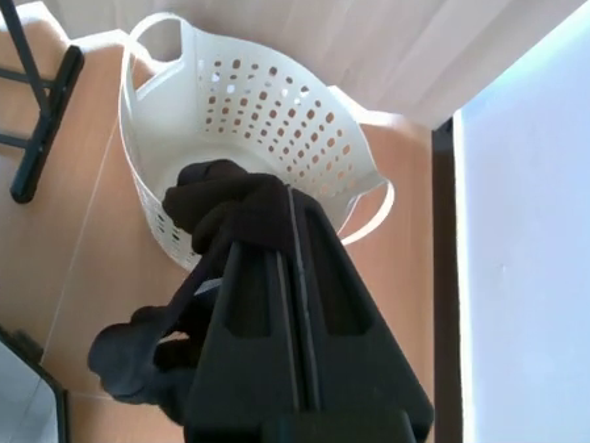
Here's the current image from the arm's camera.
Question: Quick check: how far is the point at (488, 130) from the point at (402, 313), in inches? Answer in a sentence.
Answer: It comes to 16.0 inches.

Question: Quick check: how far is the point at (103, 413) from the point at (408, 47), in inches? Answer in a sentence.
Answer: It comes to 38.4 inches.

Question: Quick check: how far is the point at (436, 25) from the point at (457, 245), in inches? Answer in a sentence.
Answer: It comes to 18.3 inches.

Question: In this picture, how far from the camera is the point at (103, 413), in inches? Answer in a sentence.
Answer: The point at (103, 413) sits about 27.3 inches away.

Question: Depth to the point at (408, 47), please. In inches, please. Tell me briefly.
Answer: Around 38.9 inches.

